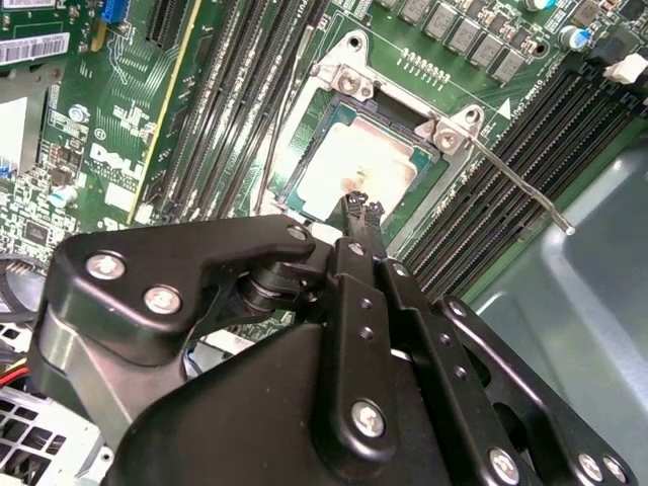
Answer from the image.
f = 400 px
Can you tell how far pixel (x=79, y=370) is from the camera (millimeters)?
69 mm
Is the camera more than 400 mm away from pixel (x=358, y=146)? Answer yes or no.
no
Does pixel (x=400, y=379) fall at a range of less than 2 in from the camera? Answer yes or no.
no
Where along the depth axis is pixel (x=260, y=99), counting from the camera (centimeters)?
16.6 cm
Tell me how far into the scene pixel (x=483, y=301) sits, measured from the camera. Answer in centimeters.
20.7 cm
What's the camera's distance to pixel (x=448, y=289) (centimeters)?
20.7 cm
